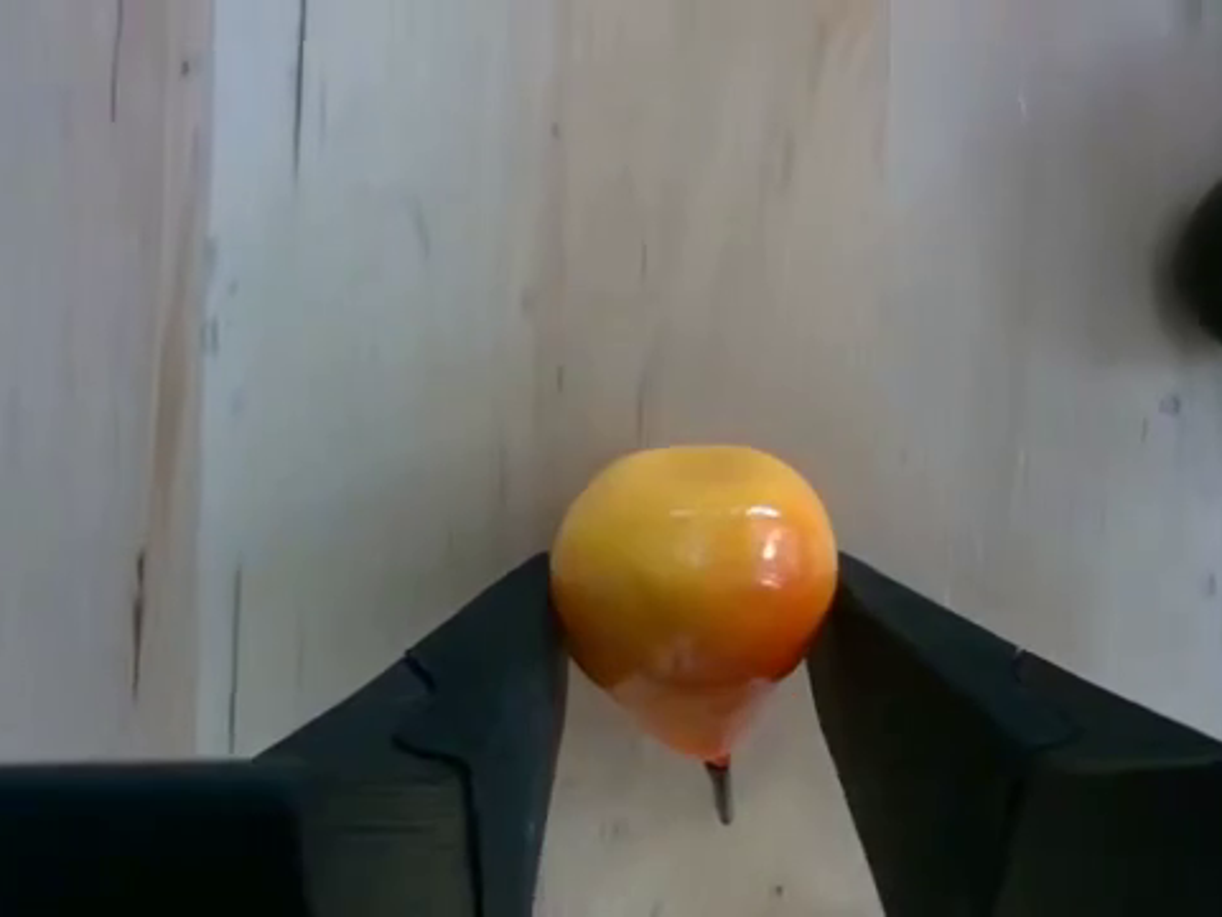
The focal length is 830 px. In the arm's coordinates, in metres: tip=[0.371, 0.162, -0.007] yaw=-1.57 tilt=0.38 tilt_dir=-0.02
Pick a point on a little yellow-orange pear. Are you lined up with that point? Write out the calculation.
Little yellow-orange pear: at (696, 594)
Where the gripper would land: (700, 597)
Gap right in the picture ≈ -0.003 m
Gap up in the picture ≈ 0.004 m
Picture right, in the arm's axes = (cos(yaw), sin(yaw)) = (cos(-1.57), sin(-1.57)) = (0.001, -1.000)
Picture up, in the arm's axes = (-sin(yaw), cos(yaw)) = (1.000, 0.001)
Move = gap right × picture right + gap up × picture up = -0.003 × (0.001, -1.000) + 0.004 × (1.000, 0.001) = (0.004, 0.003) m
Target = tip + move = (0.371, 0.162) + (0.004, 0.003) = (0.375, 0.165) m
Length of the move = √(0.004² + 0.003²) = 0.005 m
Lined up (within 0.02 m)? 0.005 < 0.02, so yes
